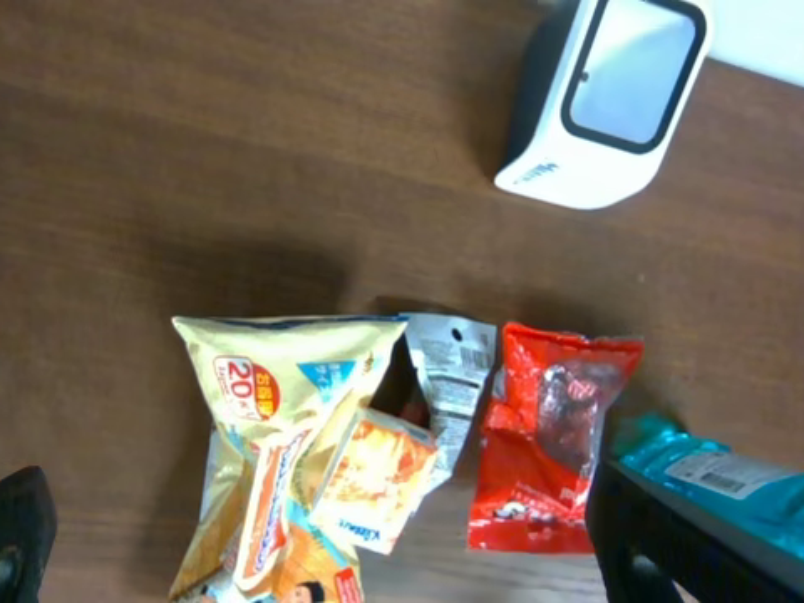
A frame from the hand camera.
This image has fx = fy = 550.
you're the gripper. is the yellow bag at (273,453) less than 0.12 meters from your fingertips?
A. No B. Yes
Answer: A
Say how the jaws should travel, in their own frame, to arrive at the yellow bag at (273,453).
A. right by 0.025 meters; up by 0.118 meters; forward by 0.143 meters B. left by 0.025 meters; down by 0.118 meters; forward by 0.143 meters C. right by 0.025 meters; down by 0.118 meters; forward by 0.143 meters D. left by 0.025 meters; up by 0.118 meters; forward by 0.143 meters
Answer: B
